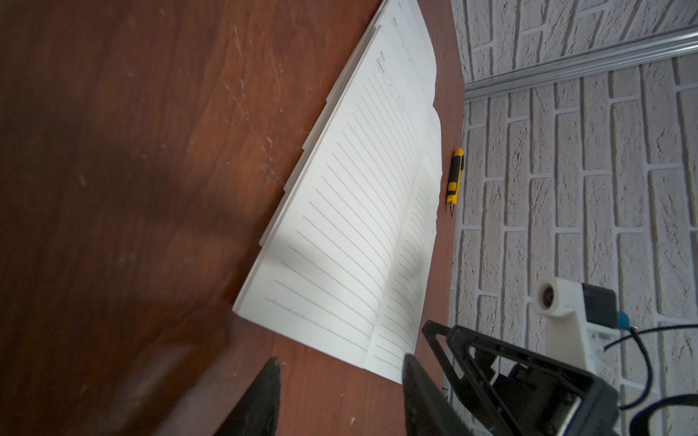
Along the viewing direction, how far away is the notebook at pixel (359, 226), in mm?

About 167 mm from the camera.

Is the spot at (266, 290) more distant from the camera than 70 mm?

yep

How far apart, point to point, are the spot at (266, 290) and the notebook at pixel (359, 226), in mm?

Straight line: 77 mm.

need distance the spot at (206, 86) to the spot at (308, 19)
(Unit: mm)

That's roughly 79 mm.

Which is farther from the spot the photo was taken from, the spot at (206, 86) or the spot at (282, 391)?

The spot at (282, 391), I'd say.

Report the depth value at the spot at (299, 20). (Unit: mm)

Roughly 128 mm.

